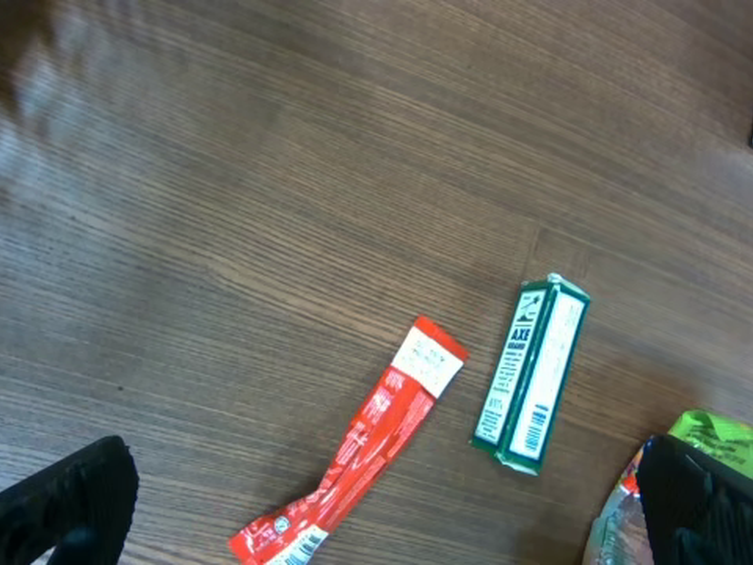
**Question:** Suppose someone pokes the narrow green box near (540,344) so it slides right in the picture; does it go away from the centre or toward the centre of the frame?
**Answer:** Away from the centre

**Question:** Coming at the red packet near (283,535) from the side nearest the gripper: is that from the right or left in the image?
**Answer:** Right

